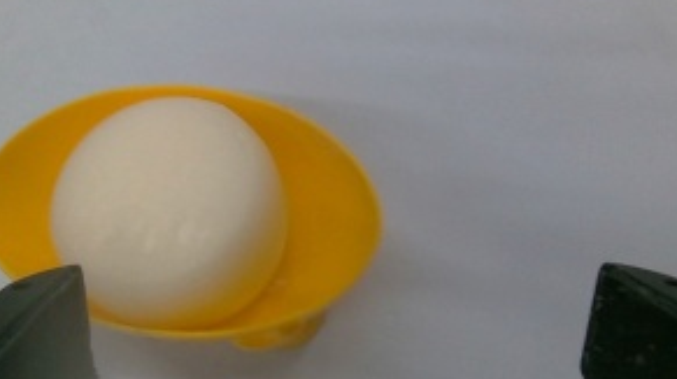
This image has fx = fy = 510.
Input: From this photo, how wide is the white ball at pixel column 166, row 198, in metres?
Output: I'd estimate 0.065 metres.
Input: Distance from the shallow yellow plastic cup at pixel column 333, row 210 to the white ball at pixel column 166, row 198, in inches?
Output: Estimated: 1.9 inches.
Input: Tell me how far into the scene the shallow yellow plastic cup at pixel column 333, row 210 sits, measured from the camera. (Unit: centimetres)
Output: Roughly 14.8 centimetres from the viewpoint.
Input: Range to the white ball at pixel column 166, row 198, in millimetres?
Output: Somewhere near 132 millimetres.
